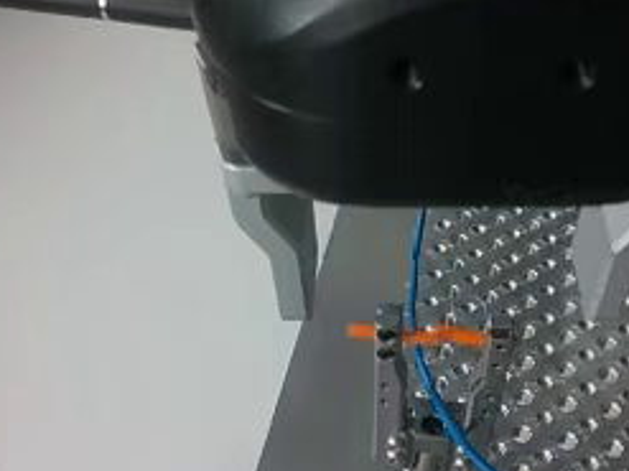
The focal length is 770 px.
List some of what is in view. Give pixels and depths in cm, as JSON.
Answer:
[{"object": "clip", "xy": [390, 360], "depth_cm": 18.2}]

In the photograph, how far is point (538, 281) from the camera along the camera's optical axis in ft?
1.318

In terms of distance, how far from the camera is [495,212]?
0.442m

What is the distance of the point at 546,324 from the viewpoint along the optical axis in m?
0.381

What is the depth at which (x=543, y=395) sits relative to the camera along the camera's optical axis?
1.151 ft

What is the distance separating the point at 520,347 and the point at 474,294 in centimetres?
4.0

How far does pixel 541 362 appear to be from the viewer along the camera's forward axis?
1.195 ft

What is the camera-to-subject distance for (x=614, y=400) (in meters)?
0.347

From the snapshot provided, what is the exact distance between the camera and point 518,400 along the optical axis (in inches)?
13.89

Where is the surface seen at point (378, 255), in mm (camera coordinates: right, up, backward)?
(35, -11, -421)

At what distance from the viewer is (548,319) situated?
387 mm

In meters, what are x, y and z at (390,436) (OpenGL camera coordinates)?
(0.021, -0.055, -0.207)

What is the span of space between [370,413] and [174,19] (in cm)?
44.7
